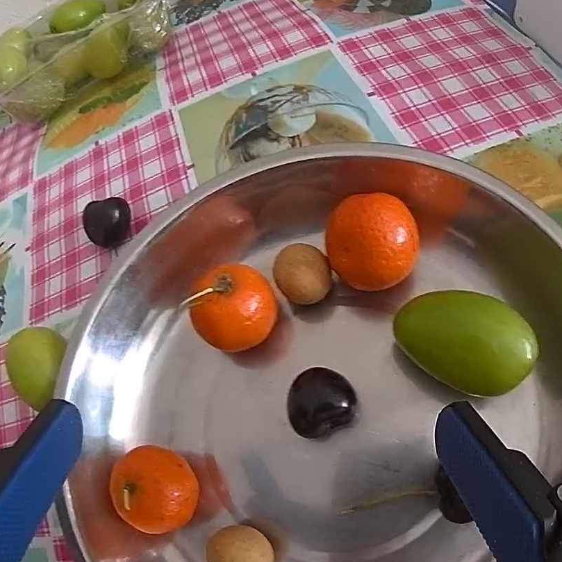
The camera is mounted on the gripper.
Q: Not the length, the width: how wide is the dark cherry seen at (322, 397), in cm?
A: About 2.6 centimeters, judging by the image.
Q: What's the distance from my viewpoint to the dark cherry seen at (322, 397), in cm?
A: The depth is 15.0 centimeters.
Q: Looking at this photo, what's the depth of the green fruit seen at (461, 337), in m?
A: Close to 0.135 meters.
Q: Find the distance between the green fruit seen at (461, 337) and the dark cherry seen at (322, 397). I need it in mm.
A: Estimated: 54 millimeters.
